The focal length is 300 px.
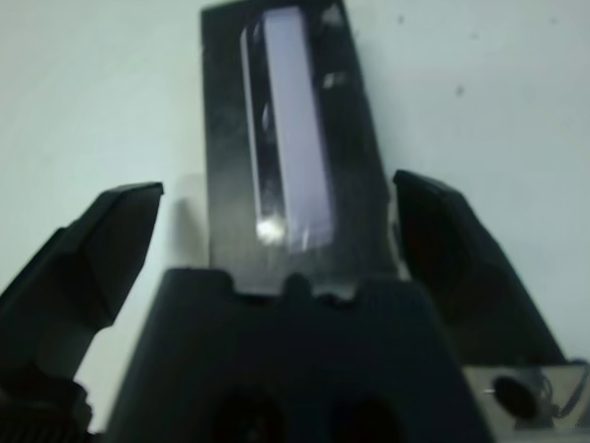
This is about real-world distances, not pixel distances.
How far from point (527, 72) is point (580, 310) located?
98mm

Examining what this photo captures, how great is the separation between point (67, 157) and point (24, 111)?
0.155ft

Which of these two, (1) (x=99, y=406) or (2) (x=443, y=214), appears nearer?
(2) (x=443, y=214)

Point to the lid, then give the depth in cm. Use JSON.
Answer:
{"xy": [290, 158], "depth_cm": 10.4}

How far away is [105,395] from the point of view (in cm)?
11.4

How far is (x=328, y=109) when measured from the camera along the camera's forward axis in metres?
0.107

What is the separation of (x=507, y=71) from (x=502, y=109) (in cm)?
1.9

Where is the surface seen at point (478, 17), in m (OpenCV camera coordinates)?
(0.084, -0.093, 0.138)

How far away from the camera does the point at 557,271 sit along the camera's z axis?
113 millimetres

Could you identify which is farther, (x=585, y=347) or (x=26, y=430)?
(x=585, y=347)

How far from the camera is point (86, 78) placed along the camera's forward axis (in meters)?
0.152

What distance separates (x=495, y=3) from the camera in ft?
0.456

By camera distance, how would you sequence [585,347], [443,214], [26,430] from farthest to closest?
1. [585,347]
2. [443,214]
3. [26,430]

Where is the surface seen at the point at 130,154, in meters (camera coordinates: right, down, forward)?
(-0.080, -0.032, 0.138)

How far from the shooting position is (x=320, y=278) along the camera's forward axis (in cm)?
9.2

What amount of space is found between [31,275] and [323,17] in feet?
0.415

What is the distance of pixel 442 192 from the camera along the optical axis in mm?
89

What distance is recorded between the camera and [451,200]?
0.087 metres
